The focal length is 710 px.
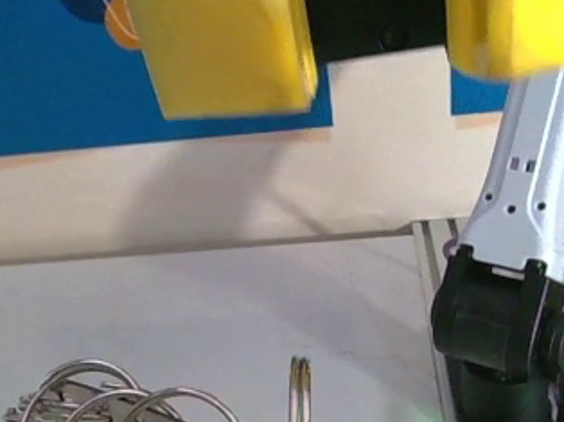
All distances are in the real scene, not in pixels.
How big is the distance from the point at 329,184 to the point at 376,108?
3.98 inches

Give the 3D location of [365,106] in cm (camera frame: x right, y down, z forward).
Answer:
(8.8, -10.9, 74.9)

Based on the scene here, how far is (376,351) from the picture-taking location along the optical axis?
24.49 inches

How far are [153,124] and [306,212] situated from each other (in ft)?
0.645

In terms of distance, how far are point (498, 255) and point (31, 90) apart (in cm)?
54.4

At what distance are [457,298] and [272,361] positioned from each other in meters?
0.229

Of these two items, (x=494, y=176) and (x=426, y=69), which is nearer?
(x=494, y=176)

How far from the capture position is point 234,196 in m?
0.813

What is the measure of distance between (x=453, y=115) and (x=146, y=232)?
377 millimetres

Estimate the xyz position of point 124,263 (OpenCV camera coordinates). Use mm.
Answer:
(-181, 61, 815)

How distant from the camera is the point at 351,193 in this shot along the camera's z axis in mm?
799

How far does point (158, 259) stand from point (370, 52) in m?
0.676

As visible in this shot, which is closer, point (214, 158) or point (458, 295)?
point (458, 295)

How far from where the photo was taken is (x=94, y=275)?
2.627ft

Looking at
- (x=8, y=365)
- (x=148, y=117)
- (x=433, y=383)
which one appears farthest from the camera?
(x=148, y=117)

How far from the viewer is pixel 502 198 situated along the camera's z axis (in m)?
0.448

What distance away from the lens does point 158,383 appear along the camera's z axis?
0.626 metres

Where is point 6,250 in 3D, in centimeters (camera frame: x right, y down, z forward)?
(-33.9, 4.9, 87.1)

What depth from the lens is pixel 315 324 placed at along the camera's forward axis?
0.668 metres

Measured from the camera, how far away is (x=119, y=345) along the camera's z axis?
0.681m

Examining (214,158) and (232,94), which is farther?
(214,158)

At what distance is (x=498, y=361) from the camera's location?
17.27 inches

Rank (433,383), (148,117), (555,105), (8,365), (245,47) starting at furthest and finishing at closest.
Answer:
(148,117), (8,365), (433,383), (555,105), (245,47)
